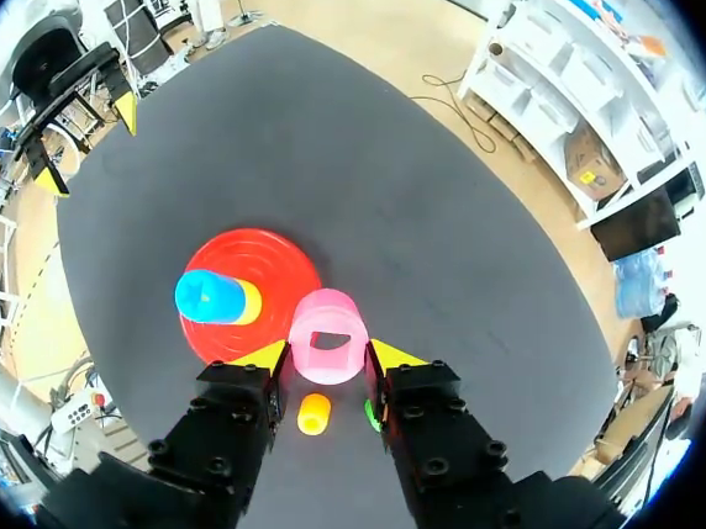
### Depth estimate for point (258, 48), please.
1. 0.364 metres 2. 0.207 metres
1

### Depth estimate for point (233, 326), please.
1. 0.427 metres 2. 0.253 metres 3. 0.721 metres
2

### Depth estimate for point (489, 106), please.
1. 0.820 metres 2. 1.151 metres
2

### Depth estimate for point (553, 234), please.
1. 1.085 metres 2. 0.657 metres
1

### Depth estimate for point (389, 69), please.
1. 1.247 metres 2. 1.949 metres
1

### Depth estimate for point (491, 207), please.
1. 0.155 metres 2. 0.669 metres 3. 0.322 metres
3

